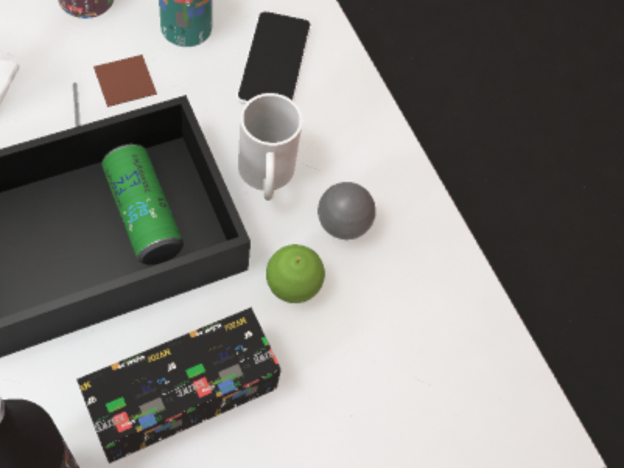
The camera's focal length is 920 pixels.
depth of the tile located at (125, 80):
113.6 centimetres
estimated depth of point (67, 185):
106.2 centimetres
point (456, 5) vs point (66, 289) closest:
Point (66, 289)
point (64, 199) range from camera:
105.4 centimetres
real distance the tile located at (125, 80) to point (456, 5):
117.1 centimetres
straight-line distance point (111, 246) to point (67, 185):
9.4 centimetres
